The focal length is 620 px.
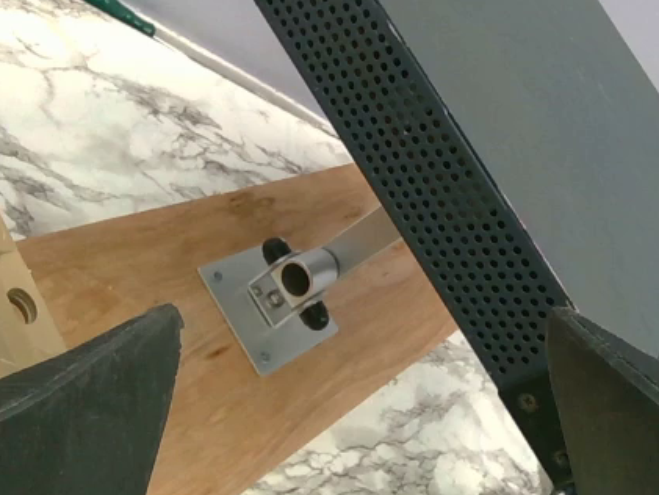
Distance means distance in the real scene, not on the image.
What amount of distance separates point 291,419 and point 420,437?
0.154 m

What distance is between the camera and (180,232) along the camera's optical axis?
509 millimetres

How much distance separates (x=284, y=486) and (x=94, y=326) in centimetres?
18.2

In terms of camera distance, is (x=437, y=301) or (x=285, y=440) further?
(x=437, y=301)

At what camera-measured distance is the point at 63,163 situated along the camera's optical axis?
0.487 metres

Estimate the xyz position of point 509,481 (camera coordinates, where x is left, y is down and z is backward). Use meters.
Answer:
(-0.188, 0.245, -0.626)

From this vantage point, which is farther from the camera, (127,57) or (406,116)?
(127,57)

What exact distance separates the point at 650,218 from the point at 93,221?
0.387 m

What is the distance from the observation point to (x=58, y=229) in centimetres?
45.9

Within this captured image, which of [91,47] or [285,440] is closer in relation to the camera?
[285,440]

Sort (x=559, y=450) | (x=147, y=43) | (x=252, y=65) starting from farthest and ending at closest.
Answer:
(x=252, y=65) → (x=147, y=43) → (x=559, y=450)

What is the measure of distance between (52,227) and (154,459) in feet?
1.183

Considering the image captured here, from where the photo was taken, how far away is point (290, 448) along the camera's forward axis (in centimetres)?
47.4

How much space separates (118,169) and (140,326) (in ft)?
1.350

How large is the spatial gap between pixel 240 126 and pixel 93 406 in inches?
21.45

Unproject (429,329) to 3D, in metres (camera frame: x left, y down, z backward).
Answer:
(-0.107, 0.087, -0.644)

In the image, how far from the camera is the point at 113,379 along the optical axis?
118mm

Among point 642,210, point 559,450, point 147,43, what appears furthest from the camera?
point 147,43

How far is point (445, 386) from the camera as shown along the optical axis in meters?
0.637

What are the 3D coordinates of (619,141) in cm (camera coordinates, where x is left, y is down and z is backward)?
(-17.0, -6.2, -34.5)

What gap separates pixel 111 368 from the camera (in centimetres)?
11.7

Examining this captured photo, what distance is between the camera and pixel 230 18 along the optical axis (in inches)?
24.76

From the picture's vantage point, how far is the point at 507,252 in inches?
7.99
